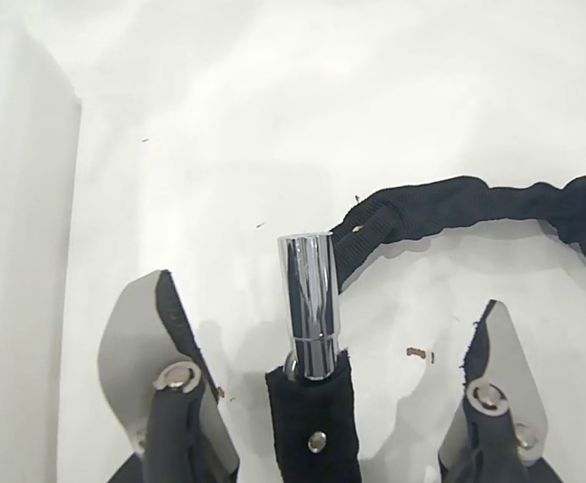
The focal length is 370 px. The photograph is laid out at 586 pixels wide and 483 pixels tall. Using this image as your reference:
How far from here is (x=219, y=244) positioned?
0.561ft

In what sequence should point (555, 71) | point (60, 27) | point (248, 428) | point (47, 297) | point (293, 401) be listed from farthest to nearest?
point (60, 27) > point (555, 71) > point (47, 297) > point (248, 428) > point (293, 401)

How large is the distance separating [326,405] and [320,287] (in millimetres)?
38

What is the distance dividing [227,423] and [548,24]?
28.4cm

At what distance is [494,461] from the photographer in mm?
63

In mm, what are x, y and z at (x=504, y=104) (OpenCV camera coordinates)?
(113, -74, 194)

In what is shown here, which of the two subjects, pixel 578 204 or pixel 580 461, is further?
pixel 578 204

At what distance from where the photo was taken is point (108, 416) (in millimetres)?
141

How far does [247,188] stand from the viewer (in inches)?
7.21

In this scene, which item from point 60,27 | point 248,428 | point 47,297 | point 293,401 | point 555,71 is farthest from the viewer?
point 60,27

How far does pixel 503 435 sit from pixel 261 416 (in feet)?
0.300

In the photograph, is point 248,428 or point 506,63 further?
point 506,63

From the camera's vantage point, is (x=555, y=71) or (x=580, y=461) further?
(x=555, y=71)

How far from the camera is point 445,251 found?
0.522 feet

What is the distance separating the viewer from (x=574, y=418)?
12.2 cm

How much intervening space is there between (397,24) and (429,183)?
0.121m

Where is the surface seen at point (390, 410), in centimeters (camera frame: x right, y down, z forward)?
(3.7, 6.5, 13.2)

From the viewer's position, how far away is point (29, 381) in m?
0.139

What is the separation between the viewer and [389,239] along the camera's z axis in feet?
0.511

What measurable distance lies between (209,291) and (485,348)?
112 millimetres

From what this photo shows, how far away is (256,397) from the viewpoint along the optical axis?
0.138 metres

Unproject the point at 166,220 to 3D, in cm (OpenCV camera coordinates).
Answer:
(-5.8, -0.9, 17.9)
